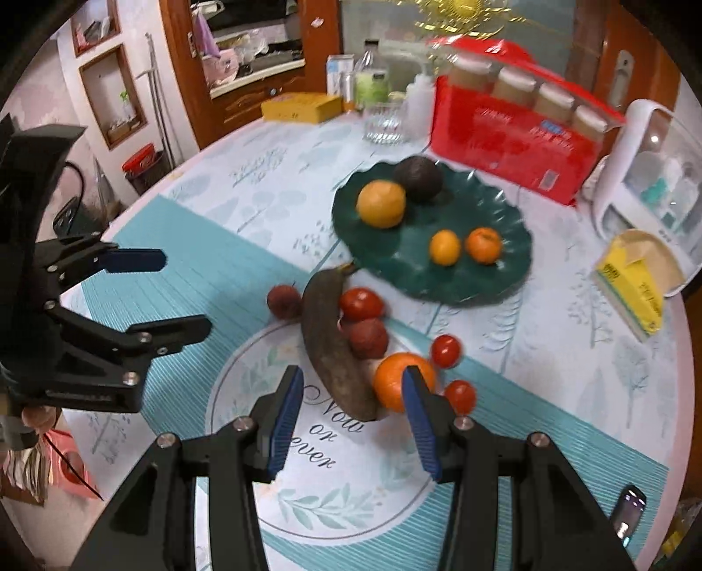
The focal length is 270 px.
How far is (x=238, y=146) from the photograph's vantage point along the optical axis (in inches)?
18.02

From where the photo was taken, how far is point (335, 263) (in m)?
0.28

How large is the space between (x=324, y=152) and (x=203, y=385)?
1.312 feet

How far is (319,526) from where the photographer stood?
150 mm

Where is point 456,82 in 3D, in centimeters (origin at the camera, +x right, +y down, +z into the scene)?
(14.7, -31.1, 26.3)

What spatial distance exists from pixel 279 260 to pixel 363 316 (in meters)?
0.12

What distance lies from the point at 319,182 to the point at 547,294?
0.34 m

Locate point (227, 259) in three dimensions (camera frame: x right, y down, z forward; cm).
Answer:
(-14.6, -5.0, 28.7)

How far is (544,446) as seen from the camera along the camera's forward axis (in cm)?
5.9

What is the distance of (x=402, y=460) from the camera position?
177 mm

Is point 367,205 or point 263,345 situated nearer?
point 263,345

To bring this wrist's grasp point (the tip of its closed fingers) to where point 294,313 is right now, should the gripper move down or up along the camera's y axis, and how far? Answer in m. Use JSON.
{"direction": "up", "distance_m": 0.027}

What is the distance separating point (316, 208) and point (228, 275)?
0.14 meters

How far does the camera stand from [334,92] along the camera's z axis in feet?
1.70

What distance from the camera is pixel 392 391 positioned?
178 mm

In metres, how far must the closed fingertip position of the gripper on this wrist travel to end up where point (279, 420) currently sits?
0.05

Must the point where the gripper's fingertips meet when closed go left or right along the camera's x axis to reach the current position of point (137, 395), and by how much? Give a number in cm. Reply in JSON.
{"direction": "left", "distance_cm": 9.2}

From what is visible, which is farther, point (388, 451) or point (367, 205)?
point (367, 205)

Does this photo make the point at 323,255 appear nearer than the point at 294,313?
No

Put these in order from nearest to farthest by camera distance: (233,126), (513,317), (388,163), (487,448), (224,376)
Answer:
(487,448)
(224,376)
(513,317)
(388,163)
(233,126)

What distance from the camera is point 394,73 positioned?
0.41 m

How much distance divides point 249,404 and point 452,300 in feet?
0.64

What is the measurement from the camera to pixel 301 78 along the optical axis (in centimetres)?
127.0

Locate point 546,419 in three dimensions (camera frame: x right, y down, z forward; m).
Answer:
(0.177, 0.107, 0.181)

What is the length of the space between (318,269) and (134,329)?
0.19m

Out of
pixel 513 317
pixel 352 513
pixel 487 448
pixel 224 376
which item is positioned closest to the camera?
pixel 487 448

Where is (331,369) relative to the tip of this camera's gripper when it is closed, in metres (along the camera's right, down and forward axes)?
(-0.016, 0.012, 0.060)
